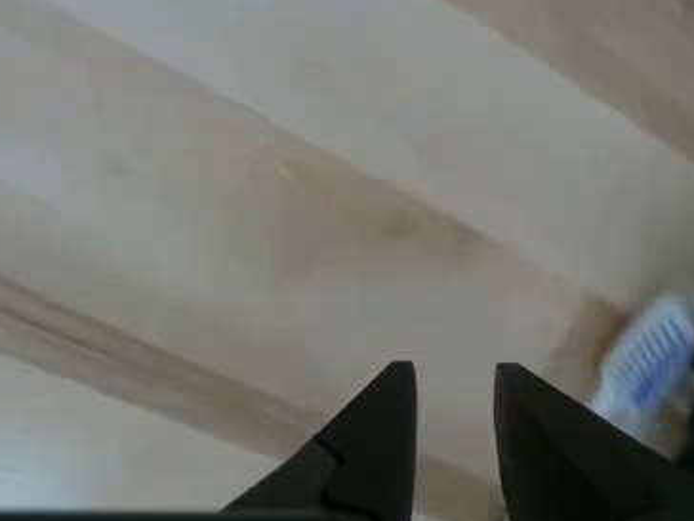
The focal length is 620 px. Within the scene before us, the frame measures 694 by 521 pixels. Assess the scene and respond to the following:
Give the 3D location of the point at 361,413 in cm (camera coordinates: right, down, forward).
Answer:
(0.2, 2.0, 8.2)

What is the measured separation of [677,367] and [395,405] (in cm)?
12.2

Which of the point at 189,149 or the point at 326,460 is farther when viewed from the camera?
the point at 189,149

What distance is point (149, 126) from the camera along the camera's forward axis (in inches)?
5.87

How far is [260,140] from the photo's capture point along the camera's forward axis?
151 millimetres

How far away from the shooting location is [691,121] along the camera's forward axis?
15.1 centimetres

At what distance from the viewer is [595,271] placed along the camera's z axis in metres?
0.164

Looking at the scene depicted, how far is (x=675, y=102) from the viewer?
0.491ft

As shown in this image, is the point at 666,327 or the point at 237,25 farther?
the point at 666,327

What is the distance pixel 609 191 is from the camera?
157mm

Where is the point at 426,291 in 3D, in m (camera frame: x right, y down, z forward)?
(0.021, 0.008, 0.164)

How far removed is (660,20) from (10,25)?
148mm

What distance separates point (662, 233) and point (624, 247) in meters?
0.011

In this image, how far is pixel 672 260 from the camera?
0.536ft

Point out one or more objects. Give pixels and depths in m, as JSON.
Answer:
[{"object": "slim white toothbrush", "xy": [649, 359], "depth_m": 0.169}]

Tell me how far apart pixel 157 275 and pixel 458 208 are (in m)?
0.078

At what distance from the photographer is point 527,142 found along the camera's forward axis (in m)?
0.152

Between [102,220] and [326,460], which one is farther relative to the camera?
[102,220]
